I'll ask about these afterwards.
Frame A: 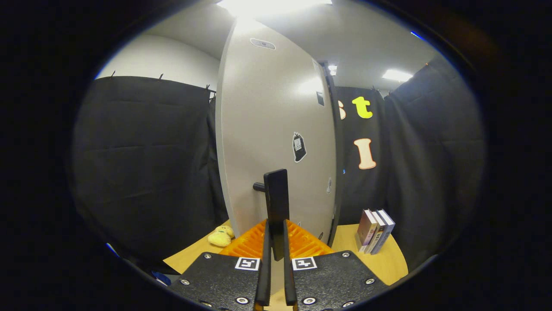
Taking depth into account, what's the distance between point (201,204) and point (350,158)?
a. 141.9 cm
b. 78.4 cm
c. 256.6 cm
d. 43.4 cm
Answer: a. 141.9 cm
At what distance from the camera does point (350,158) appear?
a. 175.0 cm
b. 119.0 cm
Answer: b. 119.0 cm
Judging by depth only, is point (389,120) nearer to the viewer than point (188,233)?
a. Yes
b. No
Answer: b. No
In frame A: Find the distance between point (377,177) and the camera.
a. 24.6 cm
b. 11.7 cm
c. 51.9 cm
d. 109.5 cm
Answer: d. 109.5 cm
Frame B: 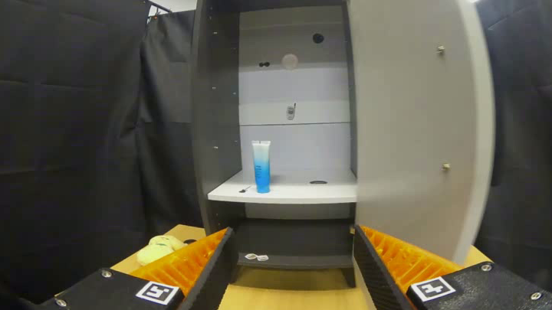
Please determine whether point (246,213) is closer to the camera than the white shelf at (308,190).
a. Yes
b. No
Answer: b. No
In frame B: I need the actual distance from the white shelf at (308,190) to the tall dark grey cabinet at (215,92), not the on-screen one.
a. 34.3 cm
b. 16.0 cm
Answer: a. 34.3 cm
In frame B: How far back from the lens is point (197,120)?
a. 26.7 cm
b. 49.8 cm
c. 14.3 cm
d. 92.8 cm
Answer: b. 49.8 cm
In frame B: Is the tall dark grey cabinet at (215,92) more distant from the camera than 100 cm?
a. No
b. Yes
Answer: a. No
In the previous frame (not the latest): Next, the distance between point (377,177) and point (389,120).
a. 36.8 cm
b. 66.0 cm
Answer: b. 66.0 cm
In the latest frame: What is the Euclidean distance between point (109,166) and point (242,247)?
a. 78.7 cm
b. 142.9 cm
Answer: a. 78.7 cm
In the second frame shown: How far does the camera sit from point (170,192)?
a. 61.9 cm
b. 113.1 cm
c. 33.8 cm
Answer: b. 113.1 cm
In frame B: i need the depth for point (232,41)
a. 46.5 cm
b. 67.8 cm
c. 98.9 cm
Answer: b. 67.8 cm
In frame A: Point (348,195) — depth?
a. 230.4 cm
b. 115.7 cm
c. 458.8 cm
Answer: b. 115.7 cm
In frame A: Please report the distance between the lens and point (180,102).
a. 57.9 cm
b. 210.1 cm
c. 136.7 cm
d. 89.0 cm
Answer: d. 89.0 cm
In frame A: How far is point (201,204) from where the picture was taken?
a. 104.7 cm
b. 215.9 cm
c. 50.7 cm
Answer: a. 104.7 cm
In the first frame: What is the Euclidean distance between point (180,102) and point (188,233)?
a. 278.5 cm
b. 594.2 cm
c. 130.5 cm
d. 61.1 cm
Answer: c. 130.5 cm
